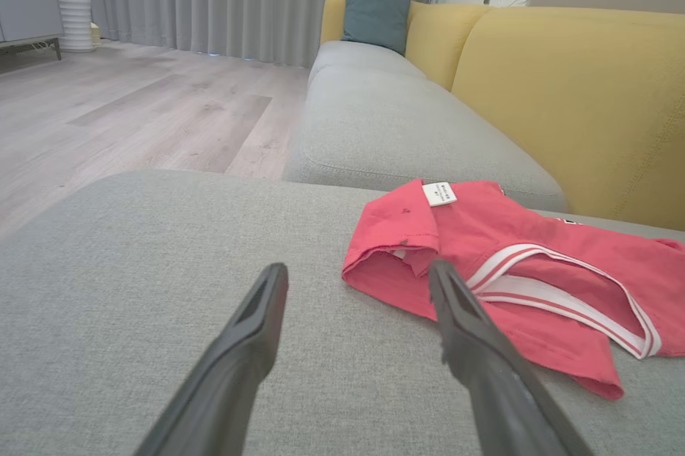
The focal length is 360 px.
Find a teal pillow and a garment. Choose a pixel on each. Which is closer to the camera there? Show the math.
Teal pillow: pixel (377, 1), depth ≈ 243.7 cm
Garment: pixel (579, 285), depth ≈ 29.4 cm
Depths: 29.4 < 243.7
Answer: garment
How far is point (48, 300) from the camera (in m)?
0.25
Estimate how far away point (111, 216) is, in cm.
34.8
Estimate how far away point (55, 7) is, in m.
2.23
